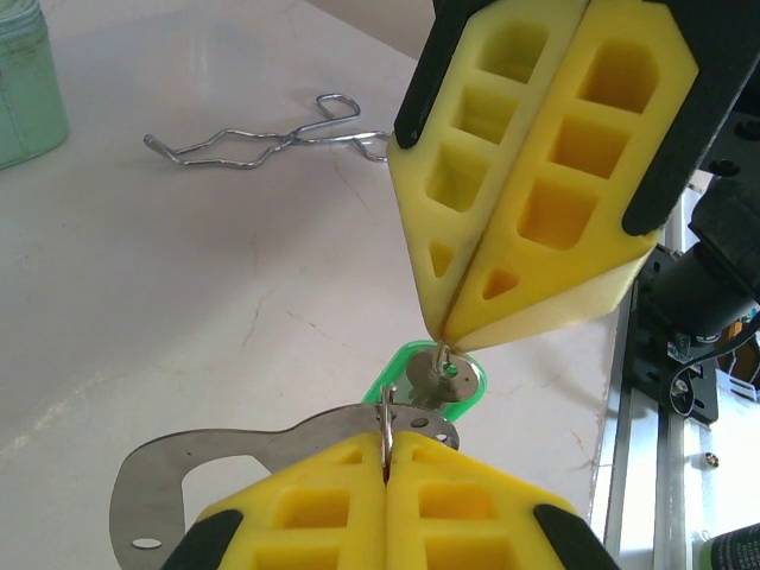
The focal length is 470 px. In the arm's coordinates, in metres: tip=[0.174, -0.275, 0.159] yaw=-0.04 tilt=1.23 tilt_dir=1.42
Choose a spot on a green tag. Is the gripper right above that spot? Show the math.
Green tag: pixel (449, 412)
Spot straight below the gripper: below the picture
Gap right in the picture ≈ 0.016 m
Gap up in the picture ≈ 0.013 m
Picture right, in the arm's axes = (cos(yaw), sin(yaw)) = (cos(-0.04), sin(-0.04)) = (0.999, -0.040)
Picture up, in the arm's axes = (-sin(yaw), cos(yaw)) = (0.040, 0.999)
Move = gap right · picture right + gap up · picture up = 0.016 · (0.999, -0.040) + 0.013 · (0.040, 0.999) = (0.017, 0.012) m
Target = tip + move = (0.174, -0.275) + (0.017, 0.012) = (0.191, -0.263) m
Distance to move = √(0.017² + 0.012²) = 0.021 m
Lined up (within 0.02 m)? 0.021 ≥ 0.02, so no
